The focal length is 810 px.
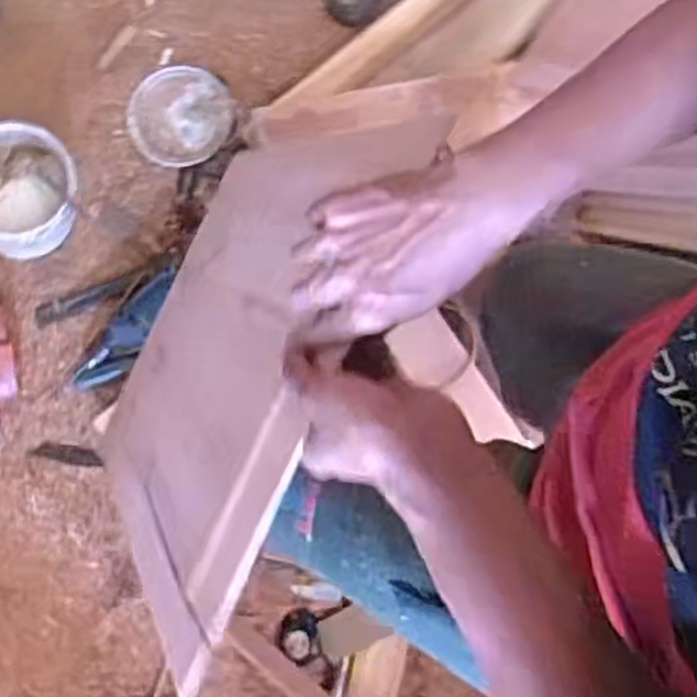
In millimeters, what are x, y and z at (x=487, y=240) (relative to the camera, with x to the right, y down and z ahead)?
(73, -62, 471)

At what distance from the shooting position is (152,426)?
75.6 centimetres

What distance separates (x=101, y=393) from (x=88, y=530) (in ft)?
0.720

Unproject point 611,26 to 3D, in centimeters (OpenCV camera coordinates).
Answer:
(44.2, -55.4, 143.1)

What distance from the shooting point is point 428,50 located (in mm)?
1407

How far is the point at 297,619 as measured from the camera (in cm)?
143.4

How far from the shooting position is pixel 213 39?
1438mm

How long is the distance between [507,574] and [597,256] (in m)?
0.523

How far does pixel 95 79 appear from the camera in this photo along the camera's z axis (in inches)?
56.36

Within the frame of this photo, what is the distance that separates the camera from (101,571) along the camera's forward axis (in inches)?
53.63

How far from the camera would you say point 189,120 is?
139.5 centimetres

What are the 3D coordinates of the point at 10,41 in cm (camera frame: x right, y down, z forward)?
(-62.4, -56.8, 135.6)

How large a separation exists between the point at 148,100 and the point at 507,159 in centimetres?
107.7

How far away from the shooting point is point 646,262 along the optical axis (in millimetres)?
871

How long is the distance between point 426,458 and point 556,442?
0.148 metres

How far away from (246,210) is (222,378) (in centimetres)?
24.0

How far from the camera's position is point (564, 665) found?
1.356ft
